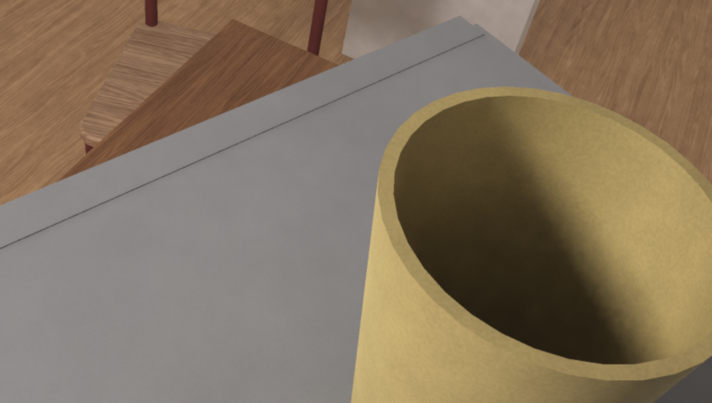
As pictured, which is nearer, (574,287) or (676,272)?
(676,272)

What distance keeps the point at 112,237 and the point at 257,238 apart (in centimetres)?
4.6

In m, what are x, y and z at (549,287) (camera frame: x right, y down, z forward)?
(0.049, 0.022, 0.211)

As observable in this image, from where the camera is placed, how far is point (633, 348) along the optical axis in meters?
0.185

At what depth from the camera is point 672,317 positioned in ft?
0.565

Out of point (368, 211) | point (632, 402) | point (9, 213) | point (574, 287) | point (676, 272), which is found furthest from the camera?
point (368, 211)

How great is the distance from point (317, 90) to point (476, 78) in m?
0.071

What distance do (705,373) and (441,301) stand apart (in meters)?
0.167

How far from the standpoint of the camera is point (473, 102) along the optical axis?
0.579 ft

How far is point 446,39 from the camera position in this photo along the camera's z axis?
36.6 centimetres

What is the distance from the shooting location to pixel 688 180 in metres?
0.172

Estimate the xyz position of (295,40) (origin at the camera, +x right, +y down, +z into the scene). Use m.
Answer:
(-0.200, -0.528, 2.715)

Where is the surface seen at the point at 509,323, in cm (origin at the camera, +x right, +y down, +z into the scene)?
(4.2, 3.3, 22.4)

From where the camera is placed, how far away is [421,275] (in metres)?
0.141

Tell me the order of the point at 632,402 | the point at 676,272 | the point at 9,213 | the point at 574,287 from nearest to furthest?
the point at 632,402
the point at 676,272
the point at 574,287
the point at 9,213

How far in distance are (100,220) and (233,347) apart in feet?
0.208

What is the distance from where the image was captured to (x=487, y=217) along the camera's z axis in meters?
0.203

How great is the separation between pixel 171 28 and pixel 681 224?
185.1cm

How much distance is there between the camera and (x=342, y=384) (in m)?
0.242

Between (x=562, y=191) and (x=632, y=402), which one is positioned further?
(x=562, y=191)

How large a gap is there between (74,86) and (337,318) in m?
2.313

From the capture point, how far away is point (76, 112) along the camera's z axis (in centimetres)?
232.4

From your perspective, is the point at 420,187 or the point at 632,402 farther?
the point at 420,187
